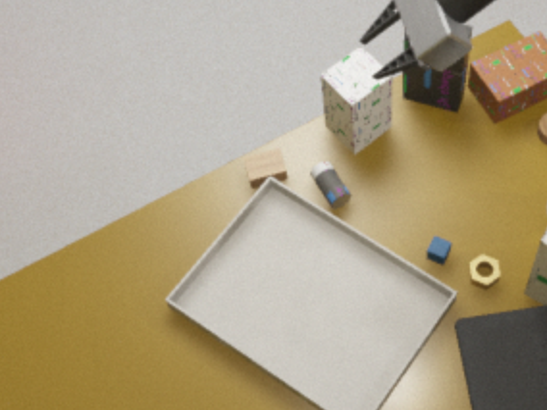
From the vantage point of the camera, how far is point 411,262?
139.1 centimetres

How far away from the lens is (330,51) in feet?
8.589

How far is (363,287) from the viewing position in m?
1.378

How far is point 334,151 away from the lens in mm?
1484

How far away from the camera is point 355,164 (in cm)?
147.0
